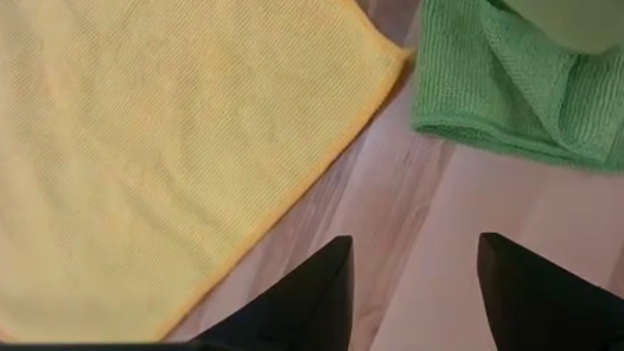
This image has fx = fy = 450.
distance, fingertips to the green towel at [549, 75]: 0.138 m.
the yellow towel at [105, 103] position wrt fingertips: Left by 0.167 m, up by 0.006 m, forward by 0.165 m.
